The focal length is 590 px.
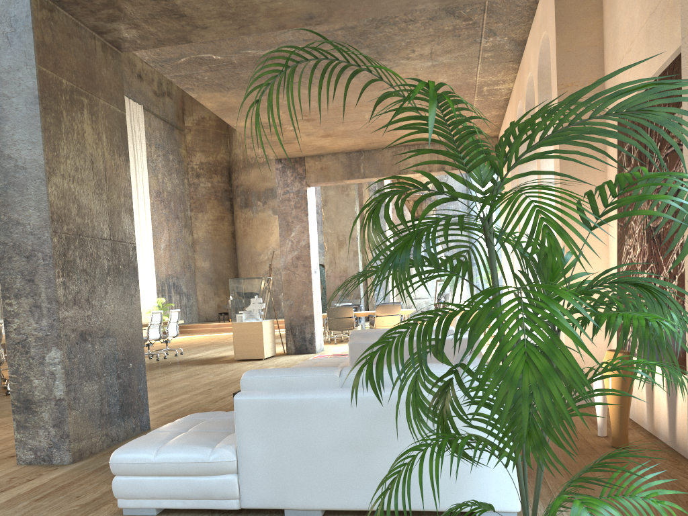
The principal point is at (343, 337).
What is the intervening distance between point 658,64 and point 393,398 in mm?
2832

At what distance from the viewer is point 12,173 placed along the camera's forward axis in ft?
13.4

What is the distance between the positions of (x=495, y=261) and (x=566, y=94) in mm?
4018

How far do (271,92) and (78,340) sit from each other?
3.12 m

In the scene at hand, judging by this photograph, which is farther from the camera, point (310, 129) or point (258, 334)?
point (258, 334)

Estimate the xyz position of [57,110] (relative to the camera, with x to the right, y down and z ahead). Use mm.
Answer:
(-2032, -1612, 4188)

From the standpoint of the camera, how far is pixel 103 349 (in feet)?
15.1

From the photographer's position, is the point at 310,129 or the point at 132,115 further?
the point at 132,115

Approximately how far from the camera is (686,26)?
2.33m

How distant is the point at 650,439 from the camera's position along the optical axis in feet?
13.1

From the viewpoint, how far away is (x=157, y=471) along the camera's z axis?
9.80 feet

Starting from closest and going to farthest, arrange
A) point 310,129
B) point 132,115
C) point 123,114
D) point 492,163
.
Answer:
point 492,163 < point 123,114 < point 310,129 < point 132,115

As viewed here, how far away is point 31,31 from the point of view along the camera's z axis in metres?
3.98

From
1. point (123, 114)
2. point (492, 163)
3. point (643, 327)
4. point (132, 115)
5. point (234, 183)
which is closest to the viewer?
point (643, 327)

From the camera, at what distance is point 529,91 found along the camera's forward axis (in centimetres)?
696

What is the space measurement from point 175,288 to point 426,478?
23.2 m

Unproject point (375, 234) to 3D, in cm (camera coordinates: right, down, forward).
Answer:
(10, -34, 193)

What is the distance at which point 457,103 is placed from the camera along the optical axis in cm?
139

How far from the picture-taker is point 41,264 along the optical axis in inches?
161

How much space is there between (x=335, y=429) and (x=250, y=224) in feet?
79.1

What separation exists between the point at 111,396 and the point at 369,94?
5.60 m

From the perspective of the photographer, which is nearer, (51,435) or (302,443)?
(302,443)

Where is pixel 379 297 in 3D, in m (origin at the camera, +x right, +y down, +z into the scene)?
(1.05, -1.19, 17.60)
